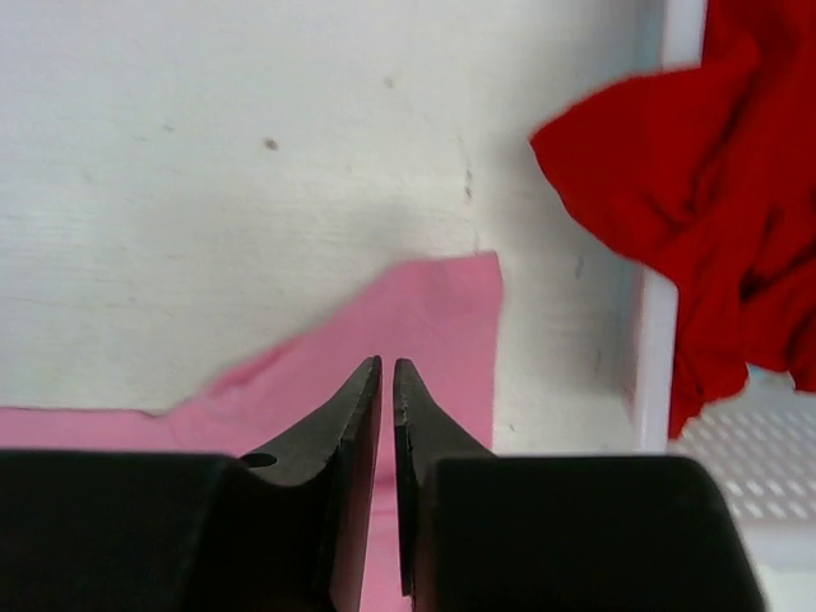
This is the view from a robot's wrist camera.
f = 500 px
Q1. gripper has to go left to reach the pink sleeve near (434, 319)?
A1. No

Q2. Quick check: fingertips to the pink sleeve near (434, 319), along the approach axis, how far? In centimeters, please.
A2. Approx. 10.2 cm

